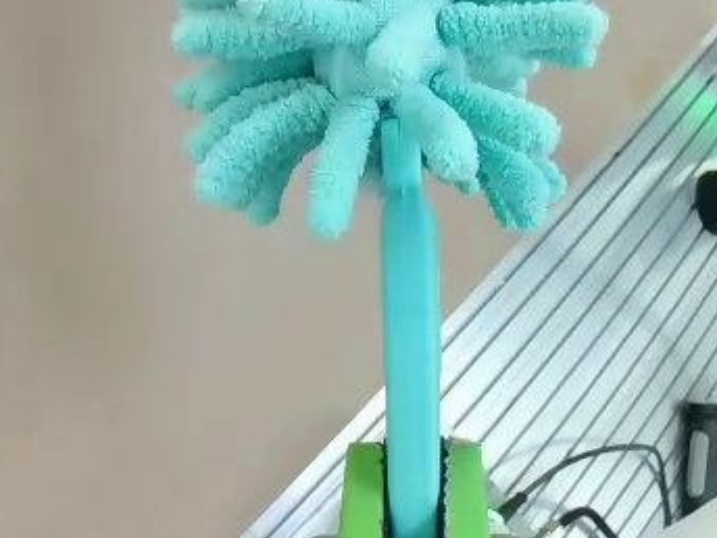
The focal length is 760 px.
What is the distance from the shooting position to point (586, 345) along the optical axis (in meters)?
0.735

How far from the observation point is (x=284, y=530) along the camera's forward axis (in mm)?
573

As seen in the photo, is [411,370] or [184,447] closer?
[411,370]

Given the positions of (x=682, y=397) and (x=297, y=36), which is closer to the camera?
(x=297, y=36)

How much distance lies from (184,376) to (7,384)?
0.098 m

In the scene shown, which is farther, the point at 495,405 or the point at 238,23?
the point at 495,405

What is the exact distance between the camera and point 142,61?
405mm

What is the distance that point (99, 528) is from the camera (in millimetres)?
378

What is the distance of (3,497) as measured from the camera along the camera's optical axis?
355mm

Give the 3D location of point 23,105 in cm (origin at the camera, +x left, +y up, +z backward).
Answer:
(18.0, 8.8, -37.3)

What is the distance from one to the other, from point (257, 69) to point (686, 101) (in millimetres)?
833

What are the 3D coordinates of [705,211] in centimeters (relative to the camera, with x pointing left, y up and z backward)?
(-41.0, 6.9, -82.8)

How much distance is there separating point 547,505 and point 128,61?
21.71 inches

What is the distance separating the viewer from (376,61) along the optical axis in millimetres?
119

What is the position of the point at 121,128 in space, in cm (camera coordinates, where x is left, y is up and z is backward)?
(13.0, 7.8, -39.8)

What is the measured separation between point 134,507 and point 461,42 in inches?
13.43

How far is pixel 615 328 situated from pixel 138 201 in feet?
1.759

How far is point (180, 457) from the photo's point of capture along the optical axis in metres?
0.402

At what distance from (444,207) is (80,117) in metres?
0.236

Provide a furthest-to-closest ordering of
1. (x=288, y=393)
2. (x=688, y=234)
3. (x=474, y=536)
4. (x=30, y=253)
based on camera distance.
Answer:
(x=688, y=234) → (x=288, y=393) → (x=30, y=253) → (x=474, y=536)

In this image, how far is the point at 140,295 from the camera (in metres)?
0.398

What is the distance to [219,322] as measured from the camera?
1.371 ft

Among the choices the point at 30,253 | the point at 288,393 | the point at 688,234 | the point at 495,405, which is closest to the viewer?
the point at 30,253
